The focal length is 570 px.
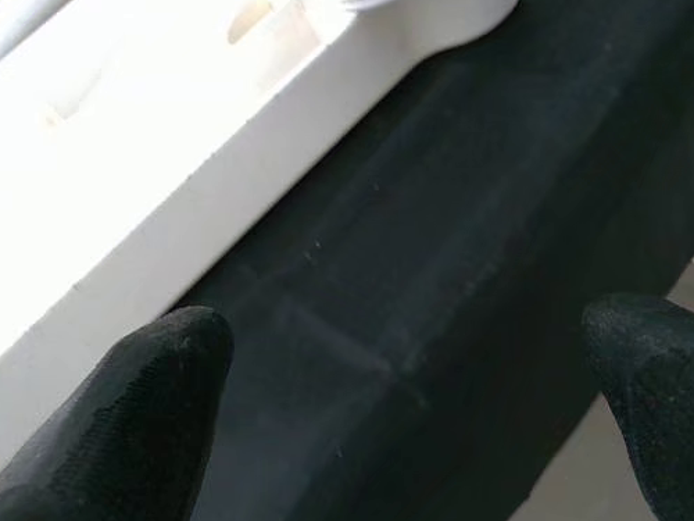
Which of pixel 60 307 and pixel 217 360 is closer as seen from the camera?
pixel 217 360

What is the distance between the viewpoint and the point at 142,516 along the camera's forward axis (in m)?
0.07

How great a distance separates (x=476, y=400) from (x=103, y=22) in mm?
385

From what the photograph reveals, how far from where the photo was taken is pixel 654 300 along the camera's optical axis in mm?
87

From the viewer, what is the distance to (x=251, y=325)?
23.6 cm

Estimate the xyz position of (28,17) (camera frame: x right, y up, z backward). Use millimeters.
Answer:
(-246, 188, -447)

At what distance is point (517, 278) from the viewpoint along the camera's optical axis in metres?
0.20

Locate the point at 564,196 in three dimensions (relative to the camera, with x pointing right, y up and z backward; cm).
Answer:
(8.2, 2.4, -21.1)

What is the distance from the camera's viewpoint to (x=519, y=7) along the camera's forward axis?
0.835 ft

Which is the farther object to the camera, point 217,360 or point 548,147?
point 548,147

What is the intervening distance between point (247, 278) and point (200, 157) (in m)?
0.06

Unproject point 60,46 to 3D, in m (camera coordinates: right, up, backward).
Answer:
(-0.207, 0.155, -0.417)

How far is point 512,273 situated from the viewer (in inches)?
8.04

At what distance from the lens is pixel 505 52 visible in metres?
0.25

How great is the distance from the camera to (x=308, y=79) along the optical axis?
238 millimetres

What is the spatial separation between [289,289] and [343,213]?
0.04 meters

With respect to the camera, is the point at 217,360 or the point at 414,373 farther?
the point at 414,373

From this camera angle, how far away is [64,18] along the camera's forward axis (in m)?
0.43

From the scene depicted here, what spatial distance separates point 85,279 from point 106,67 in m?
0.24

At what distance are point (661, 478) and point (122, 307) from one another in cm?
22.0
